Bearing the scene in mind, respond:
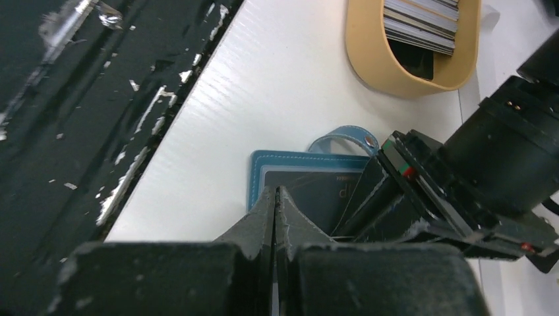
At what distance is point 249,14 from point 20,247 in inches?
7.14

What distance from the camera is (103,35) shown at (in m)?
0.151

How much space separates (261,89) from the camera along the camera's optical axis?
19.1 centimetres

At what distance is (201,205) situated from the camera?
6.82 inches

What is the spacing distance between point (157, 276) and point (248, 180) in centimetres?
15.5

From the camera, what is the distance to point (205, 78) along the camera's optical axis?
175 mm

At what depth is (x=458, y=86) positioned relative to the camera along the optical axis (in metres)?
0.212

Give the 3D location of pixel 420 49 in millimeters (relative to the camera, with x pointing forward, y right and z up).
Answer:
(235, 118, 92)

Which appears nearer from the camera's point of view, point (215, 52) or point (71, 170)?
point (71, 170)

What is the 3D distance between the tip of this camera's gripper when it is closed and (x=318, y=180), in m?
0.056

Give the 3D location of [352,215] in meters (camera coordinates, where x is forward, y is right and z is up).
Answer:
(0.188, 0.049, -0.037)

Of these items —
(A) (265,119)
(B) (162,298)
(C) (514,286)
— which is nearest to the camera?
(B) (162,298)

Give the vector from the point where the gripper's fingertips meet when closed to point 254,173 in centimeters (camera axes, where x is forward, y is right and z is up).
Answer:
(3.1, -1.4, 0.8)

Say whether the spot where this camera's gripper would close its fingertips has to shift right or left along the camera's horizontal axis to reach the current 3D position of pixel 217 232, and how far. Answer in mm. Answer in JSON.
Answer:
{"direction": "left", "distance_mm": 36}

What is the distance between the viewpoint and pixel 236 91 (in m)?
0.183

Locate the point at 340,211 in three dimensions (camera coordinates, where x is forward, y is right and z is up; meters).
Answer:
(0.206, 0.045, -0.038)

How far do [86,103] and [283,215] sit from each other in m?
0.123

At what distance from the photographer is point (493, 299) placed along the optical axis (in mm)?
284

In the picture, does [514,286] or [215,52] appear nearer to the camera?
[215,52]

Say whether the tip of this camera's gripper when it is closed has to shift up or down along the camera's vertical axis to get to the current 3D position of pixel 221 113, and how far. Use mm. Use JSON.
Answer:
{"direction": "up", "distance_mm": 45}

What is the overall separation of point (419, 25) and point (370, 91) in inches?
2.33

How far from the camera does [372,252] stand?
0.108ft

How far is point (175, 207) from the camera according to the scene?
16.7cm

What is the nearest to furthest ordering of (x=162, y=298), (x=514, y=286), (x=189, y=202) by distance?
(x=162, y=298) < (x=189, y=202) < (x=514, y=286)

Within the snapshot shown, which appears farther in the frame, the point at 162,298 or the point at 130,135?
the point at 130,135

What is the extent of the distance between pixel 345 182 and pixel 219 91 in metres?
0.108

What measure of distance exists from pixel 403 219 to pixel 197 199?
118 mm
